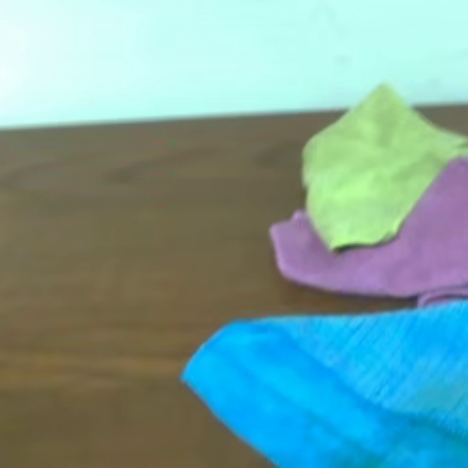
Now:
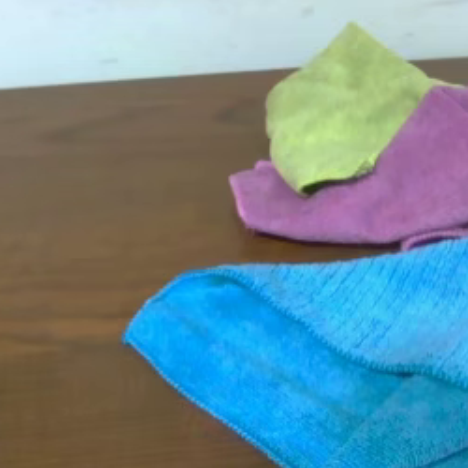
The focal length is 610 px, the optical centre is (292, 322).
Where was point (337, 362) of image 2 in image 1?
[360, 406]
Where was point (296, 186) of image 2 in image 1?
[329, 245]
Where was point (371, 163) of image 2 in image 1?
[395, 231]
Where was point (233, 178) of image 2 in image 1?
[273, 230]
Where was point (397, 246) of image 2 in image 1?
[415, 301]
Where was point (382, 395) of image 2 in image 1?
[396, 439]
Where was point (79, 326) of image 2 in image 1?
[144, 364]
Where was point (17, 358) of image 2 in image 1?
[95, 391]
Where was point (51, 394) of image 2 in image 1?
[124, 424]
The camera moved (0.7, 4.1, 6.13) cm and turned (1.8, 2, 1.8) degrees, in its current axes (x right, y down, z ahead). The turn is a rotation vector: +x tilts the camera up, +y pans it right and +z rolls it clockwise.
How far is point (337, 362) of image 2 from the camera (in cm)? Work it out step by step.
Same point in image 1: (360, 406)
Lens distortion: small
With the camera's turn undone = (360, 406) rotated by (-1.8, -2, -1.8) degrees = (342, 423)
Disparity in y = 423 − 362 = 61 px
Pixels from centre = 423 − 322 = 101 px
Depth = (focal length × move down − pixels from centre × move ahead) ÷ disparity = (610 × 4.1 − 101 × 6.13) ÷ 61 = (2501 − 619.13) ÷ 61 = 1881.87 ÷ 61 = 30.9 cm
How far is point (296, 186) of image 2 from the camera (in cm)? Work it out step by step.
Same point in image 1: (329, 245)
Lens distortion: small
With the camera's turn undone = (329, 245) rotated by (-1.8, -2, -1.8) degrees = (305, 264)
Disparity in y = 264 − 186 = 78 px
Pixels from centre = 264 − 322 = -58 px
Depth = (focal length × move down − pixels from centre × move ahead) ÷ disparity = (610 × 4.1 − (-58) × 6.13) ÷ 78 = (2501 − (-355.54)) ÷ 78 = 2856.54 ÷ 78 = 36.6 cm
